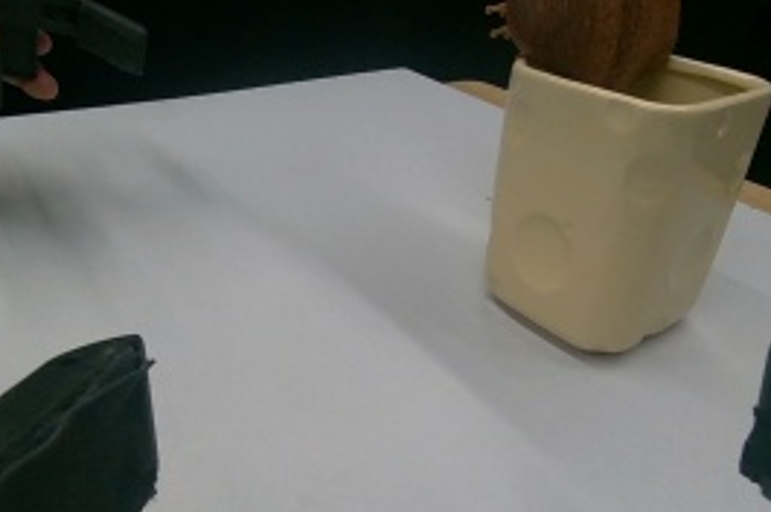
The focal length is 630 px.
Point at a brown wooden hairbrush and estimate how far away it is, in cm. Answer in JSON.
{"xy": [589, 18], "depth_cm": 24.0}
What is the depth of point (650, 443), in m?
0.234
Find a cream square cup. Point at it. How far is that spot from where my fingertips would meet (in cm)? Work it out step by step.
Where the fingertips would meet: pixel (444, 353), depth: about 11.2 cm
Cream square cup: pixel (624, 164), depth: about 22.2 cm
Ahead = object depth - fingertip depth = 22.2 - 11.2 = 11.0 cm
Right of the fingertips: about 7.2 cm
Down from the fingertips: about -6.0 cm
Distance = sqrt(ahead^2 + right^2 + down^2) = sqrt(11.0^2 + 7.2^2 + (-6.0)^2) = 14.5 cm
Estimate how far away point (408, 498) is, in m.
0.209
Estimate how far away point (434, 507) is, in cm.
20.6
